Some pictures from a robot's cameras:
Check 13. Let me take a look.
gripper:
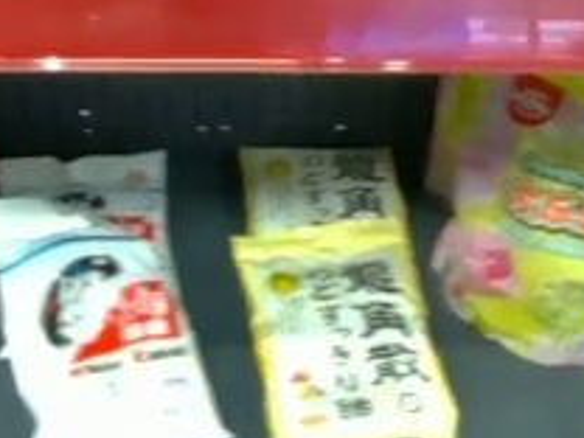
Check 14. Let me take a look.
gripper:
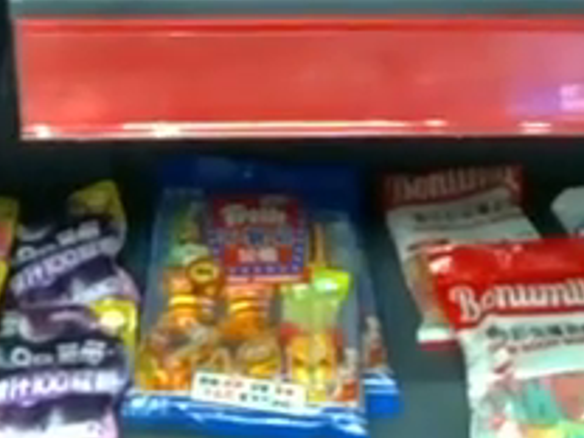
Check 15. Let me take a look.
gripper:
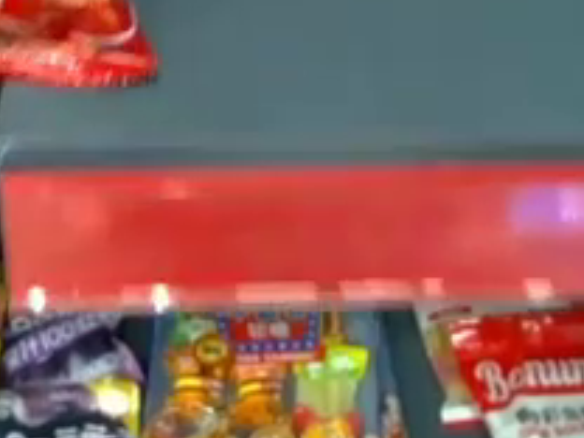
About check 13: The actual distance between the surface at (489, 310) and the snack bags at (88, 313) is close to 27.6 cm.
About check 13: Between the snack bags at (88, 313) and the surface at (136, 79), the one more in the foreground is the snack bags at (88, 313).
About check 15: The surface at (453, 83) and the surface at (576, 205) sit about 4.8 cm from each other.
